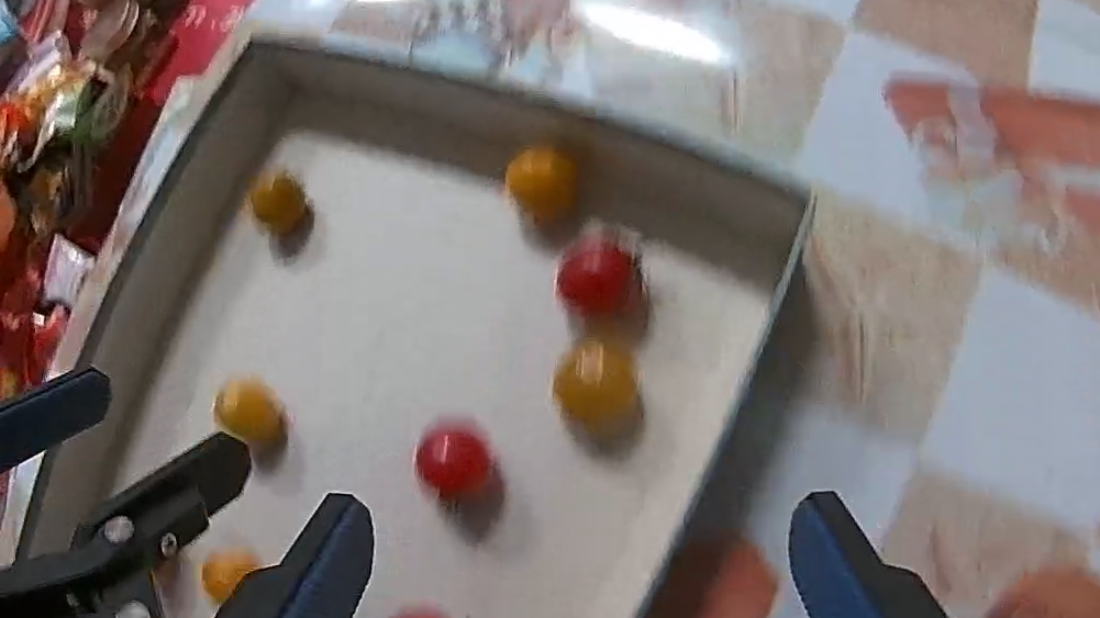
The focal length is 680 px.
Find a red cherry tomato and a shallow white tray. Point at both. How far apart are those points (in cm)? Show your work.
Red cherry tomato: pixel (452, 459), depth ≈ 17.2 cm
Shallow white tray: pixel (415, 310), depth ≈ 20.7 cm
Gap in the image plane ≈ 4.4 cm
Depth gap = 20.7 − 17.2 = 3.5 cm
Total distance = √(gap in the image plane² + depth gap²) = √(4.4² + 3.5²) = 5.6 cm
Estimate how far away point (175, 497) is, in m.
0.132
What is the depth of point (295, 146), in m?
0.237
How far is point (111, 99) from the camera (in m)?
0.434
